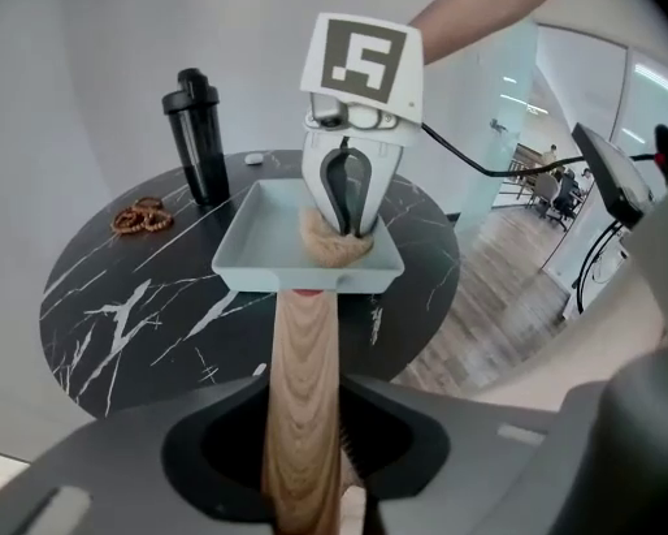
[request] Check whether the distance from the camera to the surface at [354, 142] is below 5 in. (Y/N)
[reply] N
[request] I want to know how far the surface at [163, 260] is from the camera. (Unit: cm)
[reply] About 18.3 cm.
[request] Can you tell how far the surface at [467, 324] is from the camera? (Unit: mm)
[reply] The surface at [467, 324] sits about 989 mm away.
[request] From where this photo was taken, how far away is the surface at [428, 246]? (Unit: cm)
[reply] Depth: 25.2 cm.
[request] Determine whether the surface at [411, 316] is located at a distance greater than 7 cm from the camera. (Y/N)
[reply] Y
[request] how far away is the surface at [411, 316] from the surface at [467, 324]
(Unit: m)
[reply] I'd say 1.097 m.
